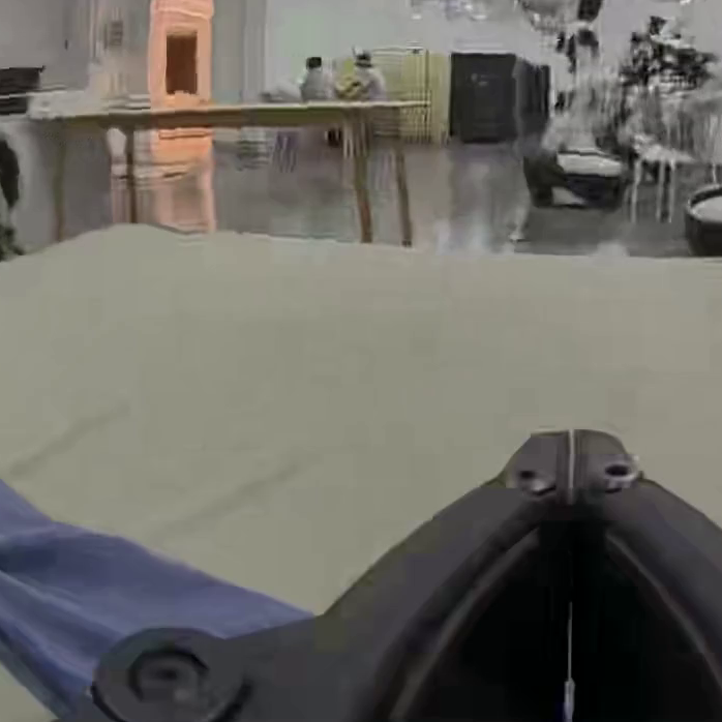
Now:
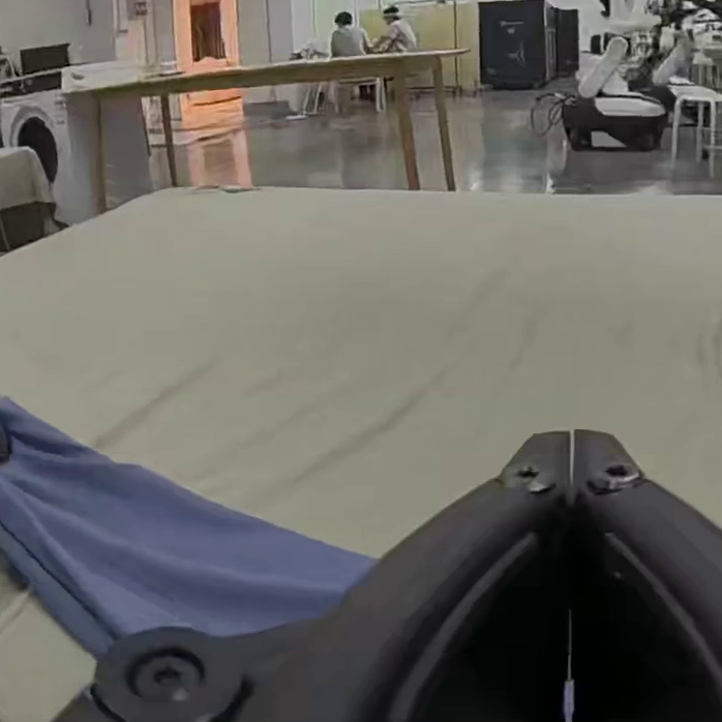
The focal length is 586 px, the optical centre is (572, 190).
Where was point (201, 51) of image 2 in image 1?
[173, 85]
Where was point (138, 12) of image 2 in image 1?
[113, 41]
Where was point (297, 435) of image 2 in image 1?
[199, 478]
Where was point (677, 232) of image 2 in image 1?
[609, 295]
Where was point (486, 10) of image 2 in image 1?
[458, 62]
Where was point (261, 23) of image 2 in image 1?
[234, 61]
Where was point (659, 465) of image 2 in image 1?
hidden
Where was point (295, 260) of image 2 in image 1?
[228, 305]
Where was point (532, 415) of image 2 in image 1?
[426, 475]
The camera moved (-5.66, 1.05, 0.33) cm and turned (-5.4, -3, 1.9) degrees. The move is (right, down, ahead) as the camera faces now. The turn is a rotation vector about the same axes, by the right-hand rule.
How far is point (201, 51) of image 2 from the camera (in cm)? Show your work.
Match in image 1: (173, 85)
Lens distortion: too large to triangulate
Estimated depth ≈ 685.8 cm
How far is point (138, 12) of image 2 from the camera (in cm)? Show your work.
Match in image 1: (113, 41)
Lens distortion: too large to triangulate
Estimated depth ≈ 614.0 cm
